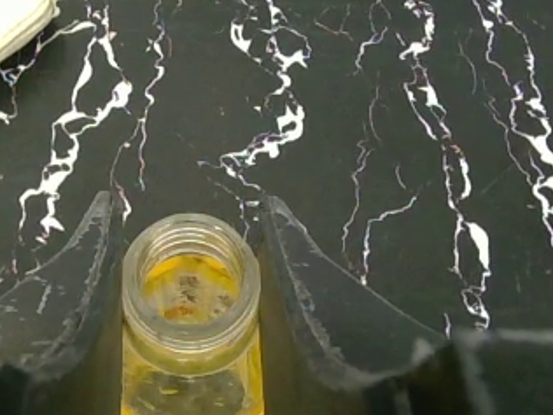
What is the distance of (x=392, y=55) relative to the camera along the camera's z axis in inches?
17.78

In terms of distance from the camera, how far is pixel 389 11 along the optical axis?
1.542 ft

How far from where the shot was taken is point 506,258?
390 mm

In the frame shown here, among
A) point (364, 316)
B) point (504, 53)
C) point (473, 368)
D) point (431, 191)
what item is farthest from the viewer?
point (504, 53)

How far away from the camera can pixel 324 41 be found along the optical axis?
1.485ft

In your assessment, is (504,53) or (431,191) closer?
(431,191)

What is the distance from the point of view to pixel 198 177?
394mm

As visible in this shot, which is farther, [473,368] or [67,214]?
[67,214]

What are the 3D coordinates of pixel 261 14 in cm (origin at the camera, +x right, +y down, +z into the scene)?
(-1.0, -13.1, 45.9)

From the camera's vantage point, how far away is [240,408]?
0.531 ft

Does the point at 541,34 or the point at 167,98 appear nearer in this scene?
the point at 167,98

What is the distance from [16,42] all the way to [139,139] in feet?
0.321

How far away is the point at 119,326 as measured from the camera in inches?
4.82

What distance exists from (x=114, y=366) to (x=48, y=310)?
0.116 ft

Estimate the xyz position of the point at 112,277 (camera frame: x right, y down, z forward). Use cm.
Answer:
(-2.7, 1.1, 11.2)

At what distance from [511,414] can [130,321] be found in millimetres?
108

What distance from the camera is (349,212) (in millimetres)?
393

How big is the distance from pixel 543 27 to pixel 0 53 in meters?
0.359

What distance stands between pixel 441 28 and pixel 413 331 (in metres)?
0.417

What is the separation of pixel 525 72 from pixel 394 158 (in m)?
0.117

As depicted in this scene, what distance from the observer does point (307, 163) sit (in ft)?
1.332

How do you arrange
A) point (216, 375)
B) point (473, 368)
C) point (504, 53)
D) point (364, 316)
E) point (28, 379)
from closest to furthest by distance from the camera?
point (473, 368) → point (28, 379) → point (364, 316) → point (216, 375) → point (504, 53)

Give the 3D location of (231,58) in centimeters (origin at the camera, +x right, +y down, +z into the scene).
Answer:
(-2.9, -9.7, 43.8)
